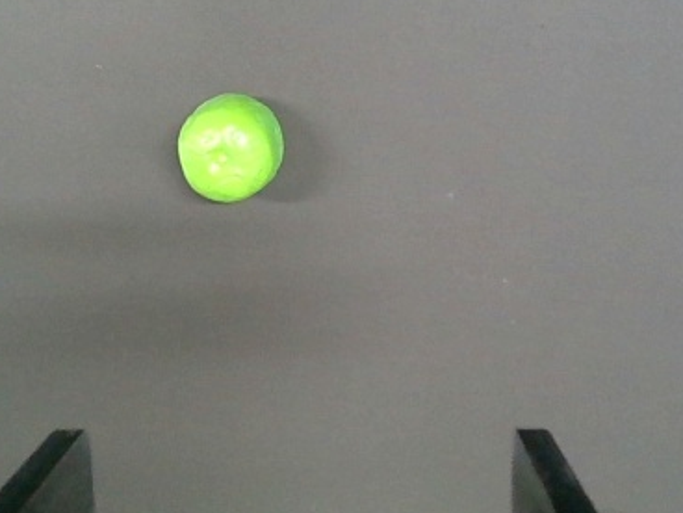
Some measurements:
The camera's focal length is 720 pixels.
The estimated depth of the apple from the camera is 19.5 inches.
The width of the apple is 3.1 inches.
